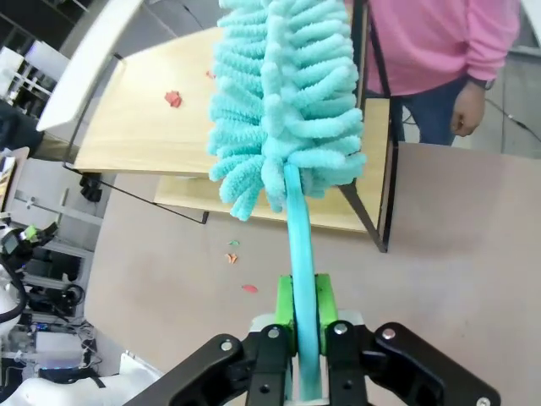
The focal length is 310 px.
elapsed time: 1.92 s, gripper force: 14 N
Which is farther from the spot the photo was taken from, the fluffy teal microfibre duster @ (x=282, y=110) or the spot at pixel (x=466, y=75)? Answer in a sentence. The spot at pixel (x=466, y=75) is the more distant one.
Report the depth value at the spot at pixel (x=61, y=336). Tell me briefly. Estimated at 1659 mm.
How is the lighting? The scene is brightly lit, with pale, slightly washed-out surfaces.
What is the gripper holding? A fluffy teal duster
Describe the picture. A robot gripper holds a fluffy teal duster over a table with a wooden shelf and a few small reddish bits, while a person in a pink top stands nearby.
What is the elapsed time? 1.92 s
